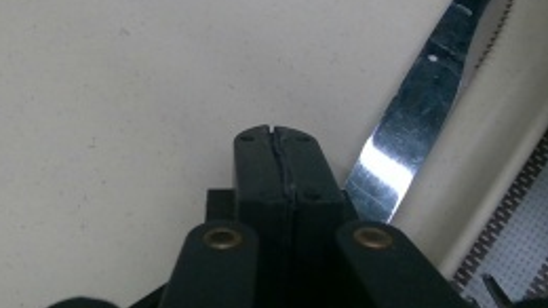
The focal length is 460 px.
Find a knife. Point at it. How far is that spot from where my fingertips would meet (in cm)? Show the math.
Where the fingertips would meet: at (269, 163), depth ≈ 11.2 cm
Knife: at (397, 148), depth ≈ 11.3 cm
Forward = object depth − fingertip depth = 11.3 − 11.2 = 0.1 cm
Right of the fingertips ≈ 3.2 cm
Down from the fingertips ≈ -0.4 cm
Total distance = √(forward² + right² + down²) = √(0.1² + 3.2² + (-0.4)²) = 3.2 cm
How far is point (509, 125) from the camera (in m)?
0.108
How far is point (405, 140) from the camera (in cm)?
11.4
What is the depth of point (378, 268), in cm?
6.2
